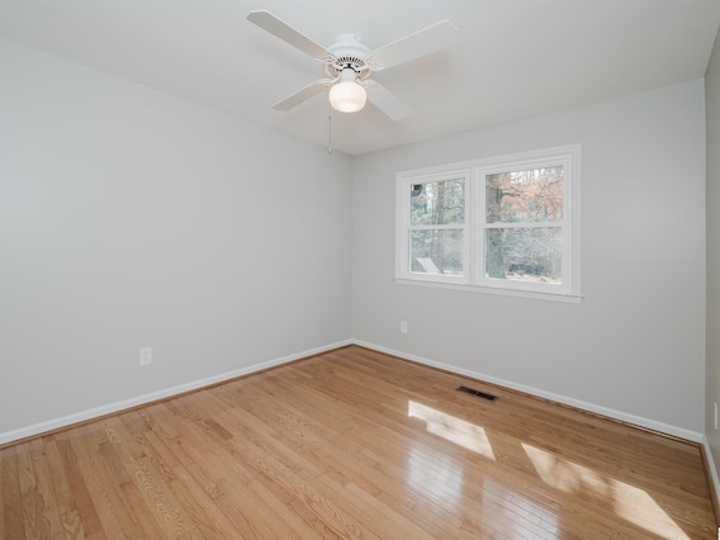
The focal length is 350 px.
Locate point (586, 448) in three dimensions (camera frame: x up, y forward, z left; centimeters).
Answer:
(-119, 241, -150)

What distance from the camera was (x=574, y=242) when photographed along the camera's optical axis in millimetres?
3018

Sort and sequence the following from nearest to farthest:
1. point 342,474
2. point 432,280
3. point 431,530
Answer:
point 431,530
point 342,474
point 432,280

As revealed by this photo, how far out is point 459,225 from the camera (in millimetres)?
3794

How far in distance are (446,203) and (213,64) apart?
102 inches

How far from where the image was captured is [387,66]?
193 cm

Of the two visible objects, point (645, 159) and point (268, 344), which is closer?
point (645, 159)

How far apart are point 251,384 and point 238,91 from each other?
8.48 ft

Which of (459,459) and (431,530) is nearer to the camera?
(431,530)

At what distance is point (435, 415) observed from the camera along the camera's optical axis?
9.28 feet

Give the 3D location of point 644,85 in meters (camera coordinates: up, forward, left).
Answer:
(1.32, 2.62, -2.03)

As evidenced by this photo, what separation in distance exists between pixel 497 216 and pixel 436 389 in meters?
1.78

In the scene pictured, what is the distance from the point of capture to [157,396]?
2.90 metres

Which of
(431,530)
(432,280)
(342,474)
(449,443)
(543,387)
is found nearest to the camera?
(431,530)

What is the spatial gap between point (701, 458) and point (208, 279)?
386 centimetres

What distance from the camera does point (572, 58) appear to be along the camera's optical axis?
230 cm

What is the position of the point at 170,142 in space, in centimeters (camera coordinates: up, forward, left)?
(108, 290, 161)

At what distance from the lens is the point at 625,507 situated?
1875mm

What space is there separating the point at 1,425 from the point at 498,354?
3877mm

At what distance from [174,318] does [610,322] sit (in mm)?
3595

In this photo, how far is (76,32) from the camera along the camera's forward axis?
6.67 ft

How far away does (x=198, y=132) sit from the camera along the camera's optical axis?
307 cm

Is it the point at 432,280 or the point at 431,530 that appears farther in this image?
the point at 432,280
